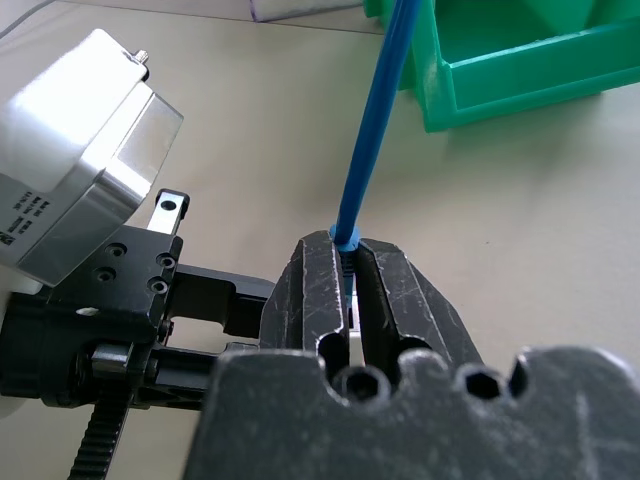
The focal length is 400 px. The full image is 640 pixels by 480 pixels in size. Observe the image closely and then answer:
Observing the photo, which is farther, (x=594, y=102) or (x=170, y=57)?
(x=170, y=57)

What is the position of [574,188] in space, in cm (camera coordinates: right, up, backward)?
(11.7, 2.3, -17.7)

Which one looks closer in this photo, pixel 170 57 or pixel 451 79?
pixel 451 79

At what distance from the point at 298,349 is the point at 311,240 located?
0.112ft

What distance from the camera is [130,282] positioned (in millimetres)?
108

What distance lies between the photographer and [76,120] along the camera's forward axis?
0.247ft

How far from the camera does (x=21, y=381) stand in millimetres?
98

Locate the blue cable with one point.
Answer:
[376,120]

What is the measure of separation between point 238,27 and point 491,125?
20.9 centimetres

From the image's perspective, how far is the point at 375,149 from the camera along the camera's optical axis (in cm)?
8.0

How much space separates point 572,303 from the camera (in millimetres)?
152

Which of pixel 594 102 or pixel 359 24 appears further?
pixel 359 24

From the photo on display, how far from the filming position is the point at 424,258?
0.577ft

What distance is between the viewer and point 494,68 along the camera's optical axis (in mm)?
173

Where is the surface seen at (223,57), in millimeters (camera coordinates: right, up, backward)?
(-67, 135, -289)

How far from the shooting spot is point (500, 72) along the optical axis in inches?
6.86

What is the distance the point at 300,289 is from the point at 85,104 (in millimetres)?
56

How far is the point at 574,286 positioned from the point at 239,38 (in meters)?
0.274
